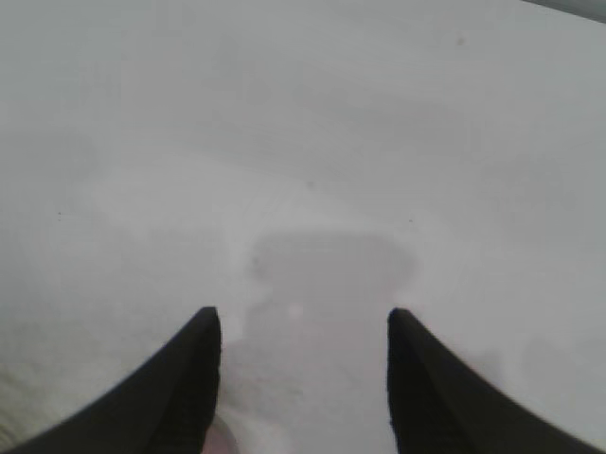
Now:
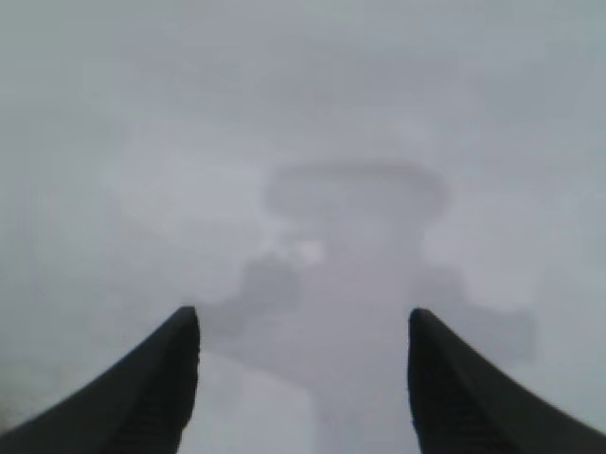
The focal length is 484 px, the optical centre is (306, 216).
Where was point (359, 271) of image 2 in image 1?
[533, 382]
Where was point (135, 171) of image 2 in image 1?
[352, 211]
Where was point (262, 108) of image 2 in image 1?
[485, 200]
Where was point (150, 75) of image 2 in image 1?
[392, 133]
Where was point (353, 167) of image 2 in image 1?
[555, 285]
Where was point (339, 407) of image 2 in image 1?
out of view
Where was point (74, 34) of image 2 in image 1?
[334, 73]
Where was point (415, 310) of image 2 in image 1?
on the gripper
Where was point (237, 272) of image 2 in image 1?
hidden
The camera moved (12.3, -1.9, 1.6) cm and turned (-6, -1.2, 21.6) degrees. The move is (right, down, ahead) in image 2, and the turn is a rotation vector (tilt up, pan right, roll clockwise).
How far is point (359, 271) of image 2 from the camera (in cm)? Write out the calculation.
In image 1: (533, 382)
Lens distortion: small
Without the rotation = (533, 382) rotated by (6, 1.2, -21.6) degrees = (576, 235)
Disparity in x = 576 - 359 = 217 px
Pixels from centre = 576 - 306 = 270 px
Depth = (focal length * move right - pixels from centre * move ahead) / disparity = (484 * 12.3 - 270 * 1.6) / 217 = (5953.2 - 432) / 217 = 5521.2 / 217 = 25.4 cm
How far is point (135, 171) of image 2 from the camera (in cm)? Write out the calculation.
In image 1: (352, 211)
Lens distortion: small
Without the rotation = (352, 211) rotated by (6, 1.2, -21.6) degrees = (348, 142)
Disparity in x = 348 - 135 = 213 px
Pixels from centre = 348 - 306 = 42 px
Depth = (focal length * move right - pixels from centre * move ahead) / disparity = (484 * 12.3 - 42 * 1.6) / 213 = (5953.2 - 67.2) / 213 = 5886 / 213 = 27.6 cm
